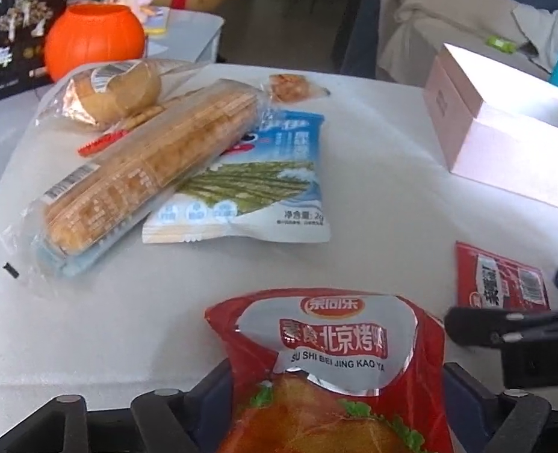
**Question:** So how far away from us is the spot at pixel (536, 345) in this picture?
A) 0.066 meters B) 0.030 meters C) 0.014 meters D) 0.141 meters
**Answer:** D

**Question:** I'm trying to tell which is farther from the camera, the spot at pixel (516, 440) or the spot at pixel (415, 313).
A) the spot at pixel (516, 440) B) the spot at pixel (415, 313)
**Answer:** B

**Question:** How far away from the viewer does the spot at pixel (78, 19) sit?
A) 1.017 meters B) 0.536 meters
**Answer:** B

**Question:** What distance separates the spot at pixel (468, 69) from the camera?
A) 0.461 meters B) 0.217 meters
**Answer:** A

